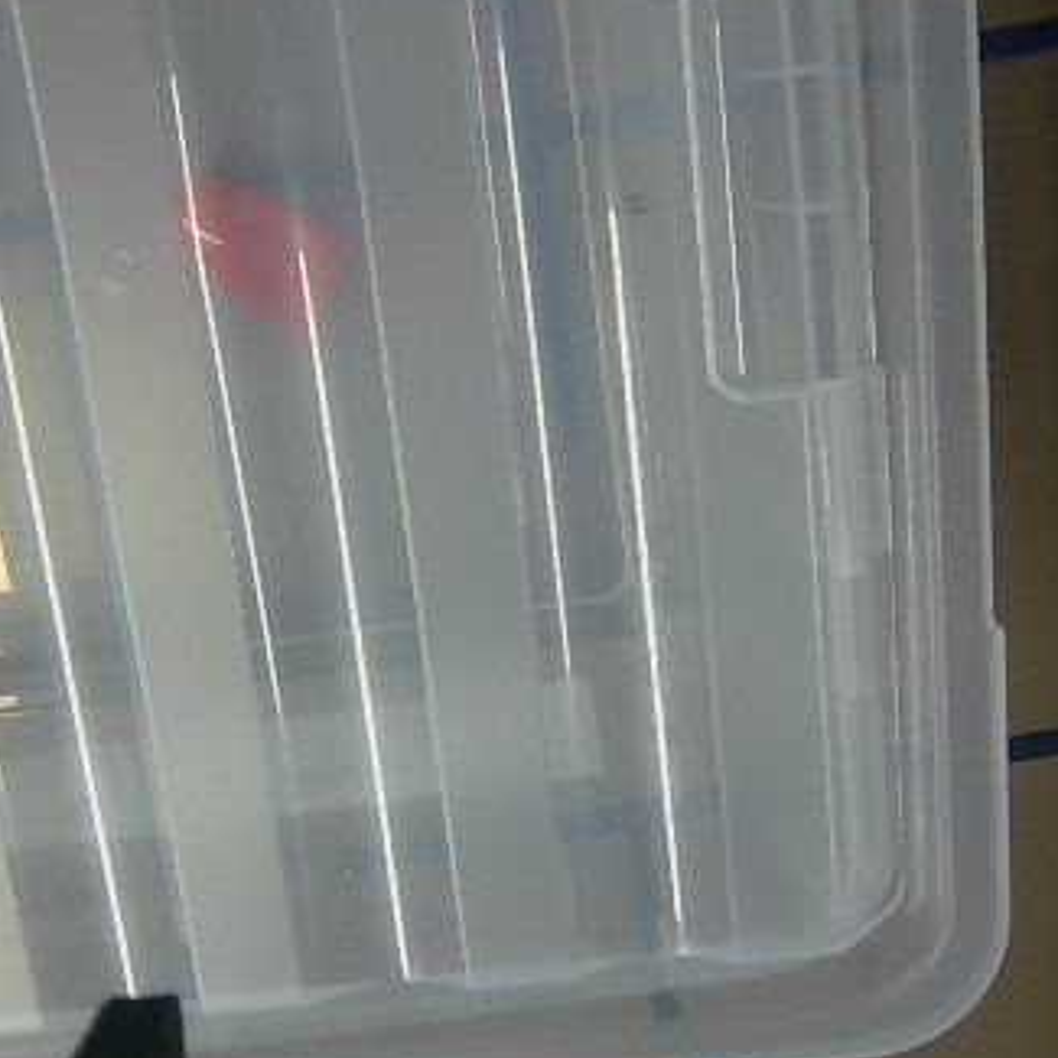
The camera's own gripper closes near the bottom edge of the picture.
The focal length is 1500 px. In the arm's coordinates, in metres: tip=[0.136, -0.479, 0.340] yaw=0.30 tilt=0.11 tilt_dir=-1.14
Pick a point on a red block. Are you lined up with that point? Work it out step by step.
Red block: pixel (239, 249)
Where the gripper would land: (547, 443)
Offset right in the image ≈ -0.083 m
Offset up in the image ≈ 0.070 m
Image right, in the arm's axes = (cos(yaw), sin(yaw)) = (cos(0.30), sin(0.30)) = (0.955, 0.296)
Image up, in the arm's axes = (-sin(yaw), cos(yaw)) = (-0.296, 0.955)
Move = offset right × image right + offset up × image up = -0.083 × (0.955, 0.296) + 0.070 × (-0.296, 0.955) = (-0.100, 0.042) m
Target = tip + move = (0.136, -0.479) + (-0.100, 0.042) = (0.036, -0.437) m
Length of the move = √((-0.100)² + 0.042²) = 0.108 m
Lined up (within 0.02 m)? 0.108 ≥ 0.02, so no
